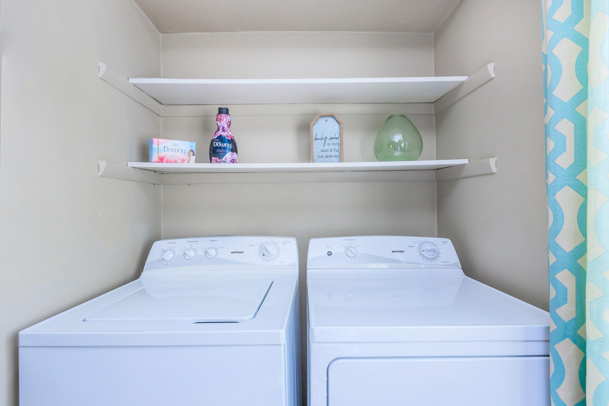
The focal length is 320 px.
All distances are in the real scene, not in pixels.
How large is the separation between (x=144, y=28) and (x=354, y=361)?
1.61 meters

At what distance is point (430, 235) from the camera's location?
1.68 m

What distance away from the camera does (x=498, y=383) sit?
748mm

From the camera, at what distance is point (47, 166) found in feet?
2.90

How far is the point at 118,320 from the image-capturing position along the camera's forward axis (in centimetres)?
80

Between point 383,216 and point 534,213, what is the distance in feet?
2.47

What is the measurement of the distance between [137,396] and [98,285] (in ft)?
1.75

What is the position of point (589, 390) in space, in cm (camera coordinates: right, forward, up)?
(55, 61, -36)

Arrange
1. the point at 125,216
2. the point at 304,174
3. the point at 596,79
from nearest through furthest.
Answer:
the point at 596,79
the point at 125,216
the point at 304,174

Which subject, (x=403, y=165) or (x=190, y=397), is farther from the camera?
(x=403, y=165)

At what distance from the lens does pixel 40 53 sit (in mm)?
869

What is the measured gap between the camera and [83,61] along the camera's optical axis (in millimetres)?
1029

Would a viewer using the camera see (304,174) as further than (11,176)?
Yes

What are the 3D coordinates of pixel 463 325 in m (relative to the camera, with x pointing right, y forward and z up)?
(0.38, 0.76, -0.29)

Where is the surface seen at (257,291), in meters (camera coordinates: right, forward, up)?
(-0.15, 1.05, -0.29)

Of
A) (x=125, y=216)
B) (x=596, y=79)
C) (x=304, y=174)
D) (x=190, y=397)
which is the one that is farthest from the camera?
(x=304, y=174)

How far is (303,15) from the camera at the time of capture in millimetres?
1495

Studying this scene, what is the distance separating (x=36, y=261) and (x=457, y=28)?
5.79 ft

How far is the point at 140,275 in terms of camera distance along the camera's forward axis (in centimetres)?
138

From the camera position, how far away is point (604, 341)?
58cm

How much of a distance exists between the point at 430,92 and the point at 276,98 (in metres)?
0.73

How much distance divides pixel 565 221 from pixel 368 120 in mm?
1106

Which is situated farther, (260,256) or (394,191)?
(394,191)
